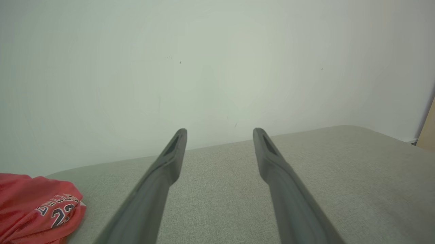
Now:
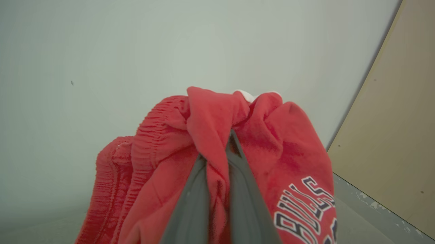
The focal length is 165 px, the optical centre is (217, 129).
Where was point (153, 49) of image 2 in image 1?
[226, 27]
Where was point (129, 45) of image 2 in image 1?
[211, 28]
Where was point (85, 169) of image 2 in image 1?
[188, 122]
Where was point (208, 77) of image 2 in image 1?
[269, 42]
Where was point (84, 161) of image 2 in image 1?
[188, 115]
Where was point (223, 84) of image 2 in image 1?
[283, 47]
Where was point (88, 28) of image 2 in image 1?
[187, 22]
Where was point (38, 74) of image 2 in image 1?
[163, 56]
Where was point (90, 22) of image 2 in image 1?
[188, 18]
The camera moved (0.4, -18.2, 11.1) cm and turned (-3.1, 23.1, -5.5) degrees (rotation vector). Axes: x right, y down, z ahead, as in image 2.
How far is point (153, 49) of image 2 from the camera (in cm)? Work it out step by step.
Match in image 1: (226, 27)
Lens distortion: small
Without the rotation = (226, 27) rotated by (3.1, -23.1, 5.5) degrees = (168, 7)
Disparity in y = 7 - 49 = -42 px
Pixels from centre = 7 - 129 = -122 px
Depth = (focal length · move down - pixels from centre · move ahead) / disparity = (165 · (-18.2) - (-122) · 11.1) / (-42) = (-3003 - (-1354.2)) / (-42) = -1648.8 / (-42) = 39.3 cm
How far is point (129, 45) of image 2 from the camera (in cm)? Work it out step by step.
Match in image 1: (211, 28)
Lens distortion: small
Without the rotation = (211, 28) rotated by (3.1, -23.1, 5.5) degrees = (150, 1)
Disparity in y = 1 - 45 = -44 px
Pixels from centre = 1 - 129 = -128 px
Depth = (focal length · move down - pixels from centre · move ahead) / disparity = (165 · (-18.2) - (-128) · 11.1) / (-44) = (-3003 - (-1420.8)) / (-44) = -1582.2 / (-44) = 36.0 cm
